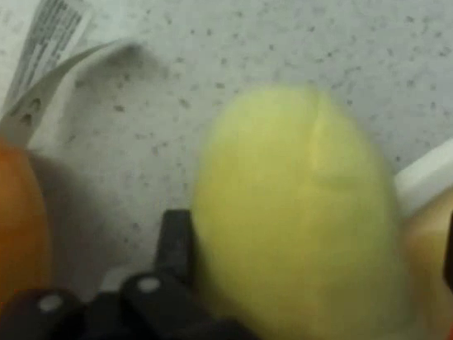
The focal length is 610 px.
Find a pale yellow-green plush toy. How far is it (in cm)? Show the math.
Pixel: (303, 271)
Edge pixels: (199, 259), (397, 218)
Size in pixels = √((397 - 199)² + (259 - 218)²) = 202 px
Real size ≈ 5.2 cm
Depth = focal length · real size / size in pixels = 610 · 5.2 / 202 = 15.7 cm
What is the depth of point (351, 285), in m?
0.145
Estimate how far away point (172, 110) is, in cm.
18.1
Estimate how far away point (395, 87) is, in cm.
18.1
